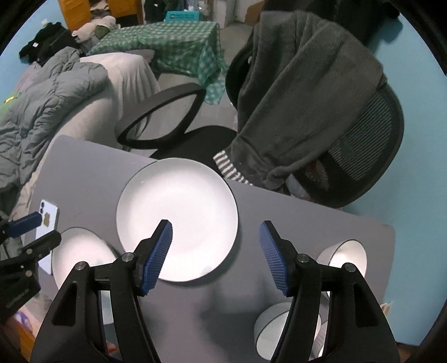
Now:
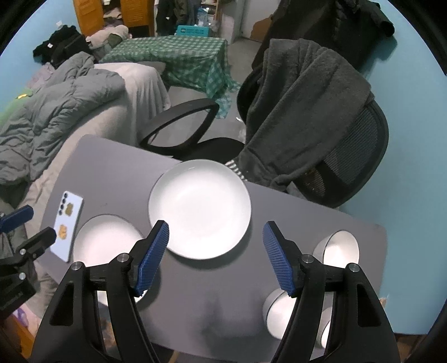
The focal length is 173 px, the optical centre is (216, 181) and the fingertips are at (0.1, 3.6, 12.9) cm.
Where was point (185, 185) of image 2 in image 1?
[159, 189]
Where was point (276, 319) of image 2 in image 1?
[269, 337]
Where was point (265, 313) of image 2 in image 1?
[256, 334]
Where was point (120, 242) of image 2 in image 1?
[94, 257]
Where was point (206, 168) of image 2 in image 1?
[183, 168]
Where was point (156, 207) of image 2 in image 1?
[125, 218]
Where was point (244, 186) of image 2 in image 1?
[229, 189]
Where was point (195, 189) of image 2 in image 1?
[171, 193]
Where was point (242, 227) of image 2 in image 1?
[228, 239]
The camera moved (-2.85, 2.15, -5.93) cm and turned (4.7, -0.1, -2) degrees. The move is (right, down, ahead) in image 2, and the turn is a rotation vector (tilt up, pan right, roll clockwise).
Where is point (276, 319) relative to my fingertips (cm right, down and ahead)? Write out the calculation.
In image 1: (269, 337)
Lens distortion: too large to triangulate
Estimated depth ≈ 22.5 cm
Right of the camera ≈ 10.9 cm
Down from the camera ≈ 25.2 cm
Offset = (right, down, depth) - fingertips = (10.9, 25.2, 22.5) - (0.1, 3.6, 12.9) = (10.8, 21.6, 9.6) cm
Would the fingertips close on that exact spot? no
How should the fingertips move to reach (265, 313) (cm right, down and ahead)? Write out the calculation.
In image 1: (256, 334)
Lens distortion: too large to triangulate
Estimated depth ≈ 21.0 cm
Right of the camera ≈ 7.9 cm
Down from the camera ≈ 21.4 cm
Offset = (right, down, depth) - fingertips = (7.9, 21.4, 21.0) - (0.1, 3.6, 12.9) = (7.8, 17.8, 8.1) cm
Would the fingertips close on that exact spot? no
